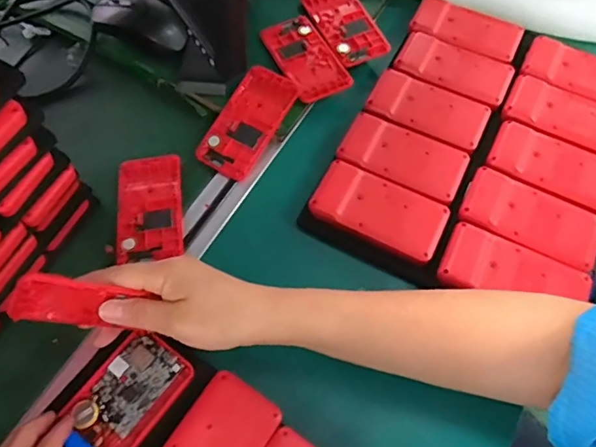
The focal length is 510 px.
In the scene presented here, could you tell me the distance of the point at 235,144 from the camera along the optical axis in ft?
1.685

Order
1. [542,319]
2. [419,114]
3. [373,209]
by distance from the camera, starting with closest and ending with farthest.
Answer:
[542,319] < [373,209] < [419,114]

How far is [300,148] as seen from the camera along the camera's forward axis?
53.2 cm

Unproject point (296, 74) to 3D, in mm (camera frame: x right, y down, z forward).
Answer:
(-2, -160, 540)

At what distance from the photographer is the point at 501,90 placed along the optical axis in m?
0.532

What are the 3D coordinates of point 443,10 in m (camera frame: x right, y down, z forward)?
(0.169, -0.248, 0.585)

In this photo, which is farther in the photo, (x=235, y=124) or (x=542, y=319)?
(x=235, y=124)

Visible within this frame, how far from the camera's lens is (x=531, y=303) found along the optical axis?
1.217 ft

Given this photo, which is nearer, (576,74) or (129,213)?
(129,213)

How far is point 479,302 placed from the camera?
0.368m

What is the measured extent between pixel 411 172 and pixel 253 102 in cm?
17.7

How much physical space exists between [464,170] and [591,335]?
20.4 cm

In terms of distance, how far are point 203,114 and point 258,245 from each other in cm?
15.6

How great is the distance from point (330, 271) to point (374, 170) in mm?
106

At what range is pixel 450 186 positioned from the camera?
484mm

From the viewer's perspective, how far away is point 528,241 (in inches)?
18.28

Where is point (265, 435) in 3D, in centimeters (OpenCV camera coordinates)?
(-2.5, 15.7, 38.8)

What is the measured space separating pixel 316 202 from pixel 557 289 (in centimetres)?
22.0

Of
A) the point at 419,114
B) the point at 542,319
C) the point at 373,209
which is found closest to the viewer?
the point at 542,319

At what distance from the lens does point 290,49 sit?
21.77 inches

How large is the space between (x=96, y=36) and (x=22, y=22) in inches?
4.18

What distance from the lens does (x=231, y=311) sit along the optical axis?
36.1 cm

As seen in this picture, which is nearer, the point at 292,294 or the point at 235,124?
the point at 292,294
